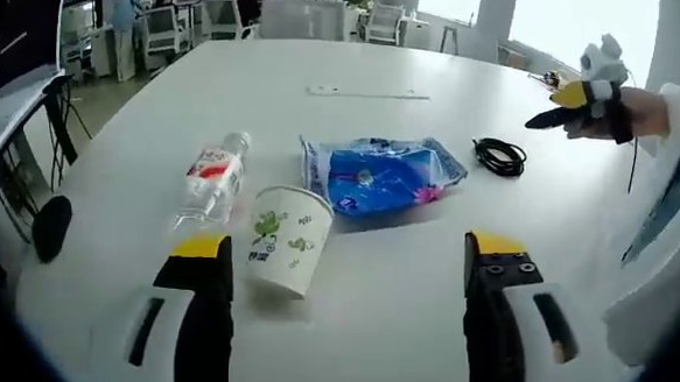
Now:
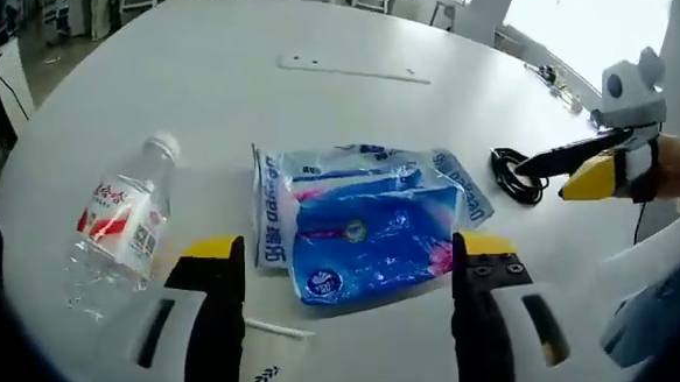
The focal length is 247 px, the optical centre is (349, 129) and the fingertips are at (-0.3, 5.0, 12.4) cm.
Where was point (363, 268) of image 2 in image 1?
[371, 198]
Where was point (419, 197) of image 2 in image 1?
[405, 158]
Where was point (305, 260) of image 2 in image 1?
[335, 191]
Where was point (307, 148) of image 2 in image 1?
[334, 141]
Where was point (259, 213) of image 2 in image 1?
[306, 173]
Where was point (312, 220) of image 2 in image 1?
[340, 166]
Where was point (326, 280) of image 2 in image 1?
[347, 202]
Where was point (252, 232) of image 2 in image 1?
[302, 183]
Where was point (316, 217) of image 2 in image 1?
[342, 164]
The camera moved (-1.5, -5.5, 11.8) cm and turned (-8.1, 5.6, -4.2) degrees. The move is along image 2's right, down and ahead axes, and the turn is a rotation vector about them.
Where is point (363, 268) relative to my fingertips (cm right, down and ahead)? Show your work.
Match in image 1: (371, 198)
Lens distortion: too large to triangulate
Depth ≈ 14.2 cm
Right of the camera ≈ 0.9 cm
Down from the camera ≈ 9.0 cm
From the fingertips = (right, down, depth) − fingertips = (0.9, 9.0, 14.2) − (-0.3, 5.0, 12.4) = (1.2, 4.0, 1.8) cm
Between the fingers? no
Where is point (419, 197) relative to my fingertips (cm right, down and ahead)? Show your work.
Match in image 1: (405, 158)
Lens distortion: small
Without the rotation = (405, 158) rotated by (8.1, -5.6, 4.2) degrees = (379, 126)
Shift in y = 126 − 197 = -71 px
Pixels from centre = 126 − 129 = -3 px
Depth = (focal length × move down − pixels from centre × move ahead) ÷ shift = (247 × (-5.5) − (-3) × 11.8) ÷ (-71) = (-1358.5 − (-35.4)) ÷ (-71) = -1323.1 ÷ (-71) = 18.6 cm
Right of the camera ≈ 5.6 cm
Down from the camera ≈ 5.4 cm
From the fingertips = (right, down, depth) − fingertips = (5.6, 5.4, 18.6) − (-0.3, 5.0, 12.4) = (5.9, 0.4, 6.2) cm
Between the fingers? no
